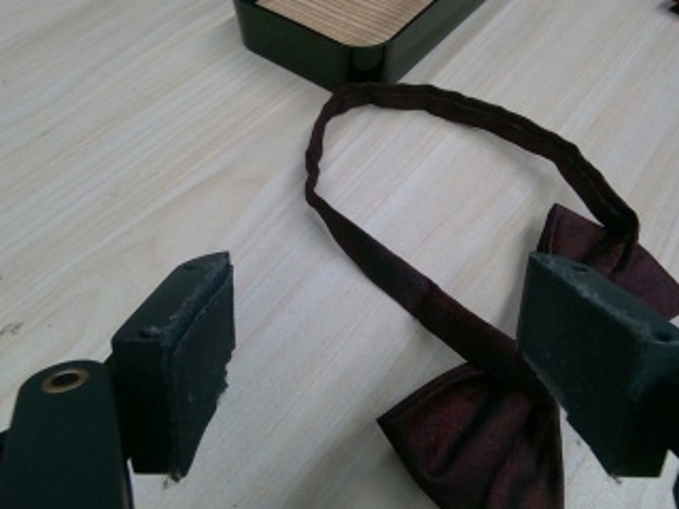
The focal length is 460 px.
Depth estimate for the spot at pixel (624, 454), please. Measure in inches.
2.9 in.

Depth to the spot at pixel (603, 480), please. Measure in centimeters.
14.3 cm.

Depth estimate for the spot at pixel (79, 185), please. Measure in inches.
8.1 in.

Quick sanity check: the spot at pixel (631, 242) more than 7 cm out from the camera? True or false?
True.

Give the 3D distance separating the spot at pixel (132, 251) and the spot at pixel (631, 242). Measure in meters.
0.190 m.

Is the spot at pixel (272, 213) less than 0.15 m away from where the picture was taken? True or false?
False.

